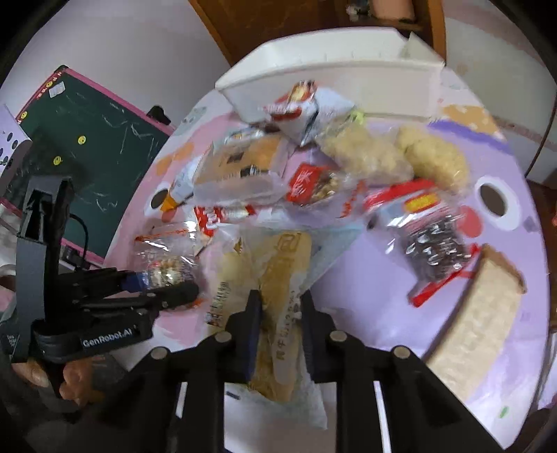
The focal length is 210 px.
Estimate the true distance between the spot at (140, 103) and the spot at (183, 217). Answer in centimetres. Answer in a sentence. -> The straight-line distance between the spot at (140, 103) and the spot at (183, 217) is 92.8 cm.
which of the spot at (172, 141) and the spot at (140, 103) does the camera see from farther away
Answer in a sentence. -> Seen from the camera, of the spot at (172, 141) and the spot at (140, 103) the further one is the spot at (140, 103).
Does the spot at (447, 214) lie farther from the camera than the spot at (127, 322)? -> Yes.
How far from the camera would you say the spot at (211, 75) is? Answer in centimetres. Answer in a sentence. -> From the lens, the spot at (211, 75) is about 107.0 cm away.
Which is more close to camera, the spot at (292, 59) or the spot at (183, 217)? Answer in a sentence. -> When the spot at (292, 59) and the spot at (183, 217) are compared by distance to the camera, the closer is the spot at (183, 217).
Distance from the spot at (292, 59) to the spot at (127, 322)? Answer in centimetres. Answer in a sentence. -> Taking depth into account, the spot at (127, 322) and the spot at (292, 59) are 53.3 cm apart.
